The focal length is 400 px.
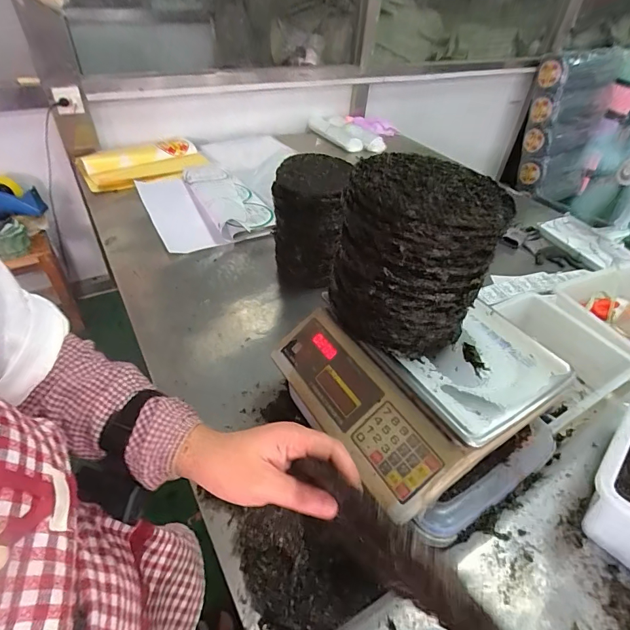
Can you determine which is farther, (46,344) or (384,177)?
(384,177)

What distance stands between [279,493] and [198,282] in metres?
0.848

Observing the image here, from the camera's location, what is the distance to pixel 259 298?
106.5 centimetres

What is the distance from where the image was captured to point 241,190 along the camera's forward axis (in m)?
1.421

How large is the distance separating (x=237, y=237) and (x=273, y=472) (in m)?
1.014

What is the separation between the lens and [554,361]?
1.894 feet

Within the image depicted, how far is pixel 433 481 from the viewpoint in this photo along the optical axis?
0.486 meters

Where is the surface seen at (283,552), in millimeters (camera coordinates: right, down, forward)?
(-47, 351, 587)

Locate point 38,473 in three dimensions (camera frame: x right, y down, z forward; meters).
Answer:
(-0.172, 0.098, 0.246)

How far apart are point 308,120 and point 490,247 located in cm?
174.5

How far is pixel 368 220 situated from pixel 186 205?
3.511 feet

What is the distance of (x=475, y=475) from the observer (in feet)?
1.860

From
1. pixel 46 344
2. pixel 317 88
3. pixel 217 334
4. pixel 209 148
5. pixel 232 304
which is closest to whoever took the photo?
pixel 46 344

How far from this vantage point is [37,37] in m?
1.358

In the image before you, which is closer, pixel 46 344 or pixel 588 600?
pixel 46 344

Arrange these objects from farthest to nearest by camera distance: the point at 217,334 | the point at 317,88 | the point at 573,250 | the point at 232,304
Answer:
the point at 317,88, the point at 573,250, the point at 232,304, the point at 217,334

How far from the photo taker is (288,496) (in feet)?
1.015

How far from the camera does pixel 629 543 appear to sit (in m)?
0.469

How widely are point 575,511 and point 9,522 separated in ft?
2.092

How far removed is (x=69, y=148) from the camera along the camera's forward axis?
1535 millimetres

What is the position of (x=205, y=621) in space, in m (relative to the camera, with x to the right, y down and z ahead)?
(-0.280, 0.787, 1.018)

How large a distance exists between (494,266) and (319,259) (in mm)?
743
